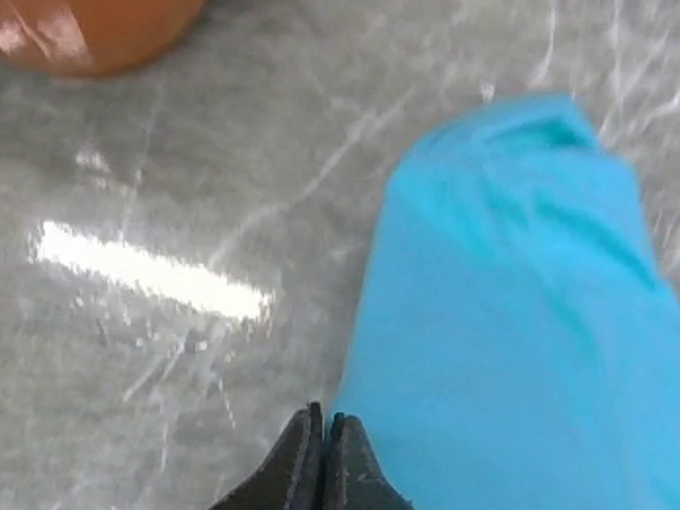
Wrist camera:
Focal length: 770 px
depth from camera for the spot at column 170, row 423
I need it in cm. The z-distance from the camera to the spot at column 170, row 423 is 31.5 centimeters.
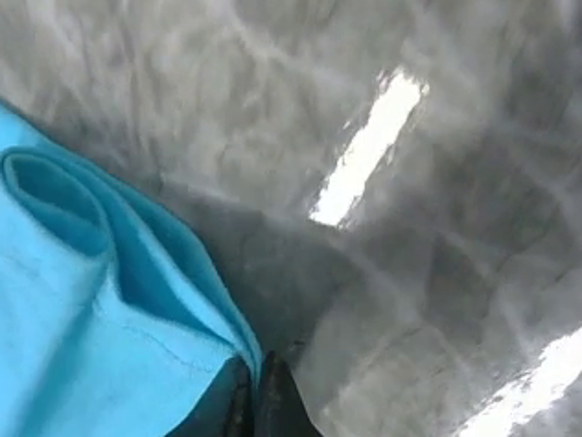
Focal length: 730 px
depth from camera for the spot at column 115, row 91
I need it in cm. The z-distance from the camera to the spot at column 115, row 91 is 16.1 centimeters.
